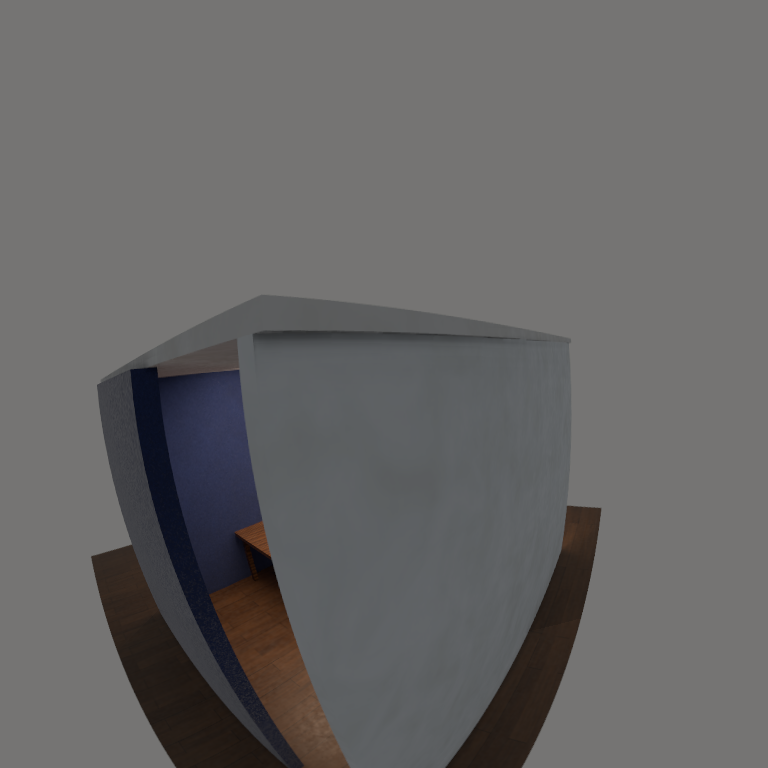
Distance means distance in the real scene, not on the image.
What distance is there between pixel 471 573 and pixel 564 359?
2629 millimetres

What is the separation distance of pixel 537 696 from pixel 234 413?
13.910 ft

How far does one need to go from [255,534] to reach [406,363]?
3.673 metres

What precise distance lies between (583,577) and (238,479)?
4.326 meters

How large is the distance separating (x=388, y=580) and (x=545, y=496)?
1973mm

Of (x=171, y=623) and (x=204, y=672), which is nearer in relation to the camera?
(x=204, y=672)

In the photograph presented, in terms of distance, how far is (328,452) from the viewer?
554mm

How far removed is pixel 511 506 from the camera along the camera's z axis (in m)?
1.436

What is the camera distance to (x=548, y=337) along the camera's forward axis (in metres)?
2.096

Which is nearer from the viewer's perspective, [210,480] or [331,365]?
[331,365]

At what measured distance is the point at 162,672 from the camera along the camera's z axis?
1.777 m

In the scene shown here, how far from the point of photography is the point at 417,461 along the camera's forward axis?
774 millimetres

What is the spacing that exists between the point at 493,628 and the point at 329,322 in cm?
178.4

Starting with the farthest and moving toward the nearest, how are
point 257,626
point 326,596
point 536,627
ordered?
point 257,626
point 536,627
point 326,596

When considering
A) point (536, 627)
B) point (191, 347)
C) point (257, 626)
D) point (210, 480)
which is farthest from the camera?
point (210, 480)

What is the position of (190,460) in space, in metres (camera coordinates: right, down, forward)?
(-2.167, 0.857, 3.237)

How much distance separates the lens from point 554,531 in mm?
2816

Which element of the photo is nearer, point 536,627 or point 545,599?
point 536,627

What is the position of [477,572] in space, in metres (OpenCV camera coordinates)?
(0.363, 0.732, 1.118)

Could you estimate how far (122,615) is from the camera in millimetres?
2392

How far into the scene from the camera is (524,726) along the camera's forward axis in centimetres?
133.1

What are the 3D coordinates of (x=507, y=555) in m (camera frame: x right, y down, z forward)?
(0.619, 0.860, 1.442)

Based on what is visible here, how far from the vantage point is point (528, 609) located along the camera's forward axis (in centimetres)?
216.0
